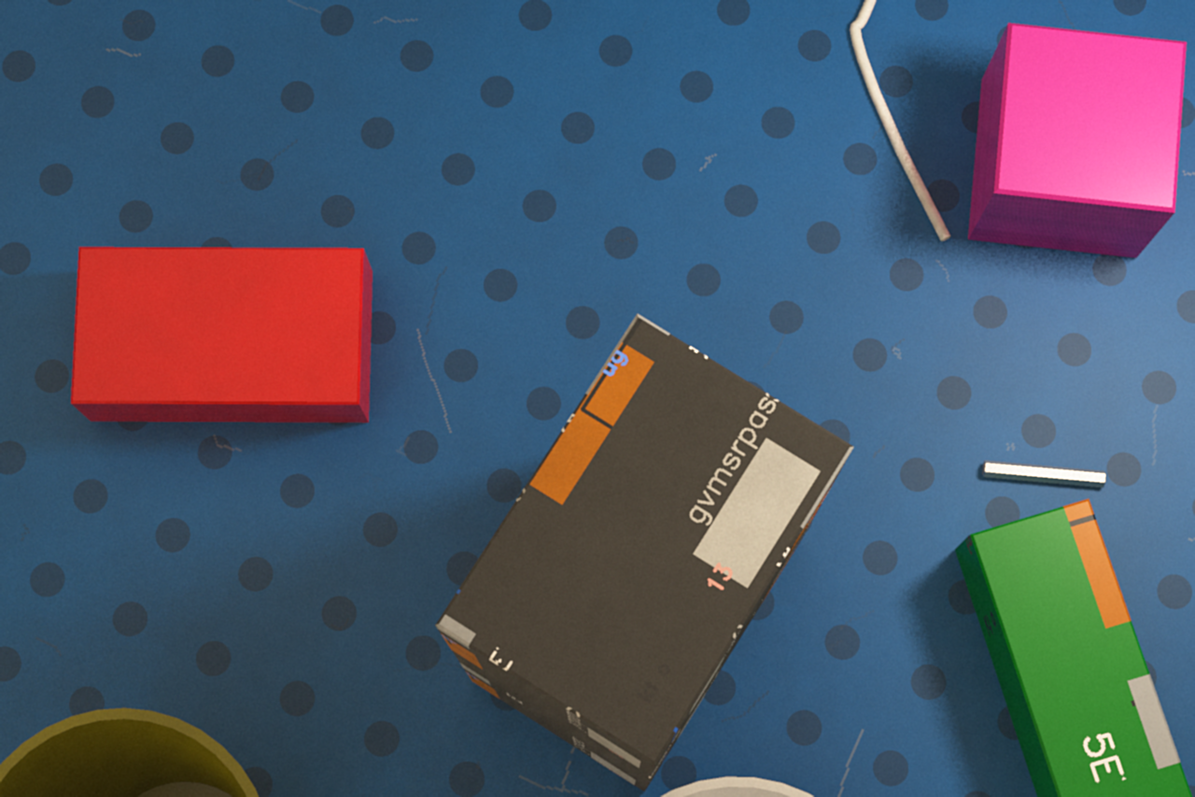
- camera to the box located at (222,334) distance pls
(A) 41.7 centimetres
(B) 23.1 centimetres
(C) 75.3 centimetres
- C
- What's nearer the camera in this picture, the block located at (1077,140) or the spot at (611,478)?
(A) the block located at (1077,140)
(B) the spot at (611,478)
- B
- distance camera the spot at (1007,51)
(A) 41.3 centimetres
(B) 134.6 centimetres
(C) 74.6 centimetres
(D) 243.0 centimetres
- C
